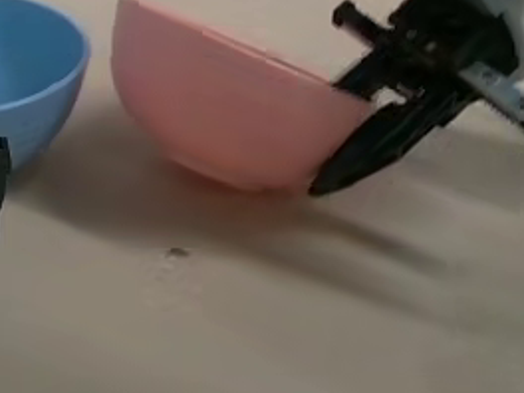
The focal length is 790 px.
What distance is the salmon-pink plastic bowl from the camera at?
Approximately 31.1 centimeters.

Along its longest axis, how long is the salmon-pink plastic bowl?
About 9.9 centimeters, I think.

